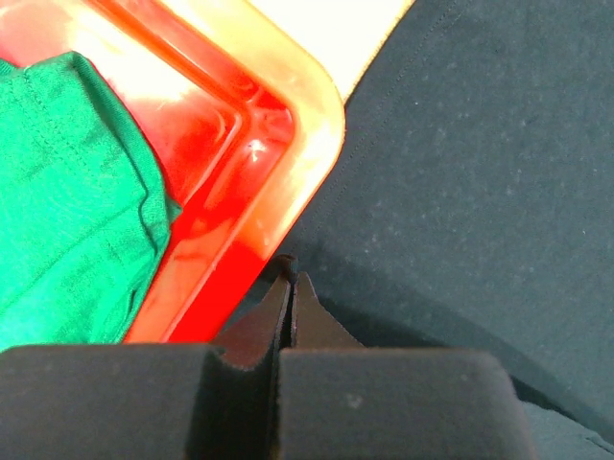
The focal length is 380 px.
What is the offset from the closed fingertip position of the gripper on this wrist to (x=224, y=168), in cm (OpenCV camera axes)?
(-3.0, -4.8, 1.3)

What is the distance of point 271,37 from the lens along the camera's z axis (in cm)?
8.9

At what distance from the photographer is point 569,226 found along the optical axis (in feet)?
0.764

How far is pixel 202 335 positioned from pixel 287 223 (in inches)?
1.63

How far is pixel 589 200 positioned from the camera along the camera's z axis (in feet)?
0.758

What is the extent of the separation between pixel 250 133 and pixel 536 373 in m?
0.260

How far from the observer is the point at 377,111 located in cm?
17.9

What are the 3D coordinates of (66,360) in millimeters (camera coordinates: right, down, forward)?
(-22, 11, 33)

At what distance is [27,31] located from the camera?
0.446 ft

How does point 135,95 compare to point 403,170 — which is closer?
point 135,95

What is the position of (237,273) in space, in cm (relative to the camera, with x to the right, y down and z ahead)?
(-2.0, 1.1, 10.5)

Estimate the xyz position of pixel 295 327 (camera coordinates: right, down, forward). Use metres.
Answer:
(-0.003, 0.023, 0.094)

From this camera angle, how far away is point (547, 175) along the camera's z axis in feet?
0.710

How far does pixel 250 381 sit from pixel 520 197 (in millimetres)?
215

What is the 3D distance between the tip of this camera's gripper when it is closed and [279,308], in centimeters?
4.3

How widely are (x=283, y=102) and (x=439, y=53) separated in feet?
0.399

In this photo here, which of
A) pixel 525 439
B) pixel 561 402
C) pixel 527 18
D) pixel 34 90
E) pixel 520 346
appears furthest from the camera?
pixel 561 402

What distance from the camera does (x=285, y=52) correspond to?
9.1 cm

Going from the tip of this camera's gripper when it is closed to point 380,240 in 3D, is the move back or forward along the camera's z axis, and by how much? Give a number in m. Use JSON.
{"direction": "forward", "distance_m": 0.050}

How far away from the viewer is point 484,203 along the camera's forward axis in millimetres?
210

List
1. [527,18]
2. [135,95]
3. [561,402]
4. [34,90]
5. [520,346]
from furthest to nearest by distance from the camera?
1. [561,402]
2. [520,346]
3. [527,18]
4. [135,95]
5. [34,90]

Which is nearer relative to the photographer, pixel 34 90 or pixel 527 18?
pixel 34 90

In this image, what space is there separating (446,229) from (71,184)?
0.597 ft

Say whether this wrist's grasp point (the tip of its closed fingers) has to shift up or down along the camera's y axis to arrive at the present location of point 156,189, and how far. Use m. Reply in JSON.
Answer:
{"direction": "up", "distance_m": 0.037}

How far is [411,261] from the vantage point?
0.685ft

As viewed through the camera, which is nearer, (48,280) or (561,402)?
(48,280)

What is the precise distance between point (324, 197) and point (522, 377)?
20.2 cm
